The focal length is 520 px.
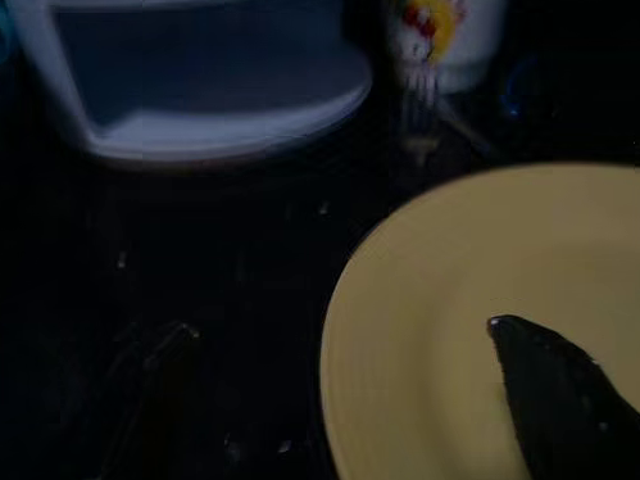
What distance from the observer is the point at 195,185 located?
28.5cm

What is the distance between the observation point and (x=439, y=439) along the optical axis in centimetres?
15.1

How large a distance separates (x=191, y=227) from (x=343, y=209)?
0.248 ft

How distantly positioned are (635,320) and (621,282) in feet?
0.065

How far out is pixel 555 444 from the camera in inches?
3.27

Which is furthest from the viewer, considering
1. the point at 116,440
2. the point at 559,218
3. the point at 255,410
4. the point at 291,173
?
the point at 291,173

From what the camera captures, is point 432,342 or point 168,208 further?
point 168,208

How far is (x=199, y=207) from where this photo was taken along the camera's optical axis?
268 mm

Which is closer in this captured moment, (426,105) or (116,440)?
(116,440)

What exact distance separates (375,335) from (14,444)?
12.2cm

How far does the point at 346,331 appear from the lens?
6.66 inches

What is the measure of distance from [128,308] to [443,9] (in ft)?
0.859

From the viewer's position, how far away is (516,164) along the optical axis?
29.0 centimetres

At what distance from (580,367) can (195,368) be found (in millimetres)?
69

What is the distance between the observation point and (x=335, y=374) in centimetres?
15.5

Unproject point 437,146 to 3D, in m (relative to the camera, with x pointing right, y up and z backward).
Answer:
(0.070, 0.055, -0.308)

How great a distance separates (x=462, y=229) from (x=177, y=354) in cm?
16.3

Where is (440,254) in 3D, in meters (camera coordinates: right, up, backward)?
(0.050, -0.006, -0.215)

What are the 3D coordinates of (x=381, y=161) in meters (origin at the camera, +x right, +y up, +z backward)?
(0.035, 0.045, -0.298)

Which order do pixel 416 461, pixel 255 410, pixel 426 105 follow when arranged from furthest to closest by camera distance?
pixel 426 105 > pixel 255 410 > pixel 416 461

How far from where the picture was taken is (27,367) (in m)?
0.187

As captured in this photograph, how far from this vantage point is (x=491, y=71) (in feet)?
1.261
